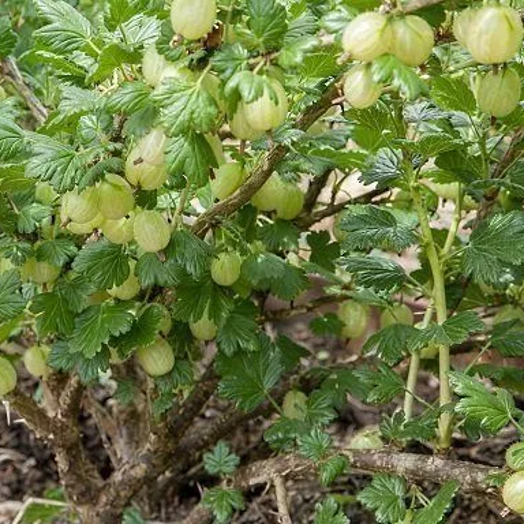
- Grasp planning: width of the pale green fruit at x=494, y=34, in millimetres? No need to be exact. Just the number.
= 21
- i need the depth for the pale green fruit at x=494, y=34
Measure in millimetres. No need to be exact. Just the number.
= 515
